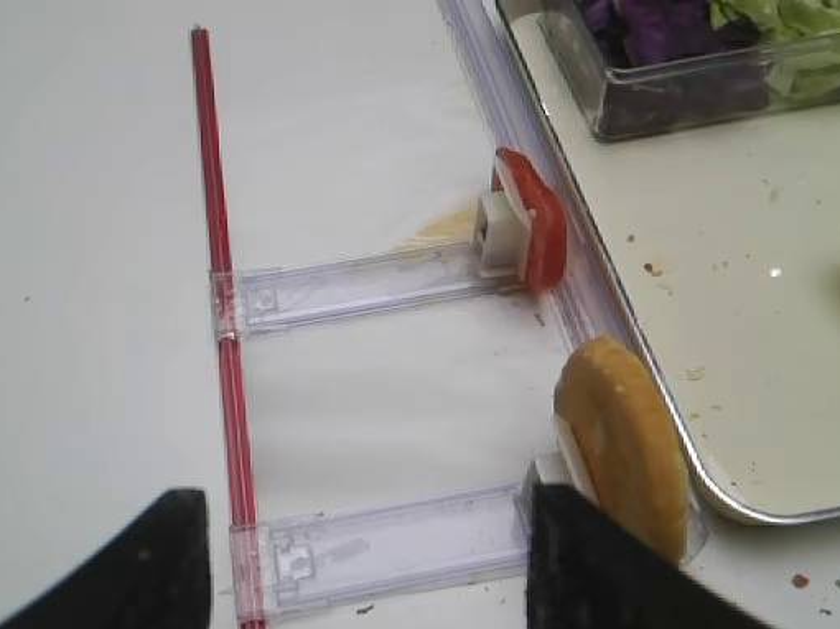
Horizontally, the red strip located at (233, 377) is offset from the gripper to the left.
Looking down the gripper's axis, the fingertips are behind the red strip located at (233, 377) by 10 inches.
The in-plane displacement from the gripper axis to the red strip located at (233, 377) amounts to 2 inches left and 3 inches down.
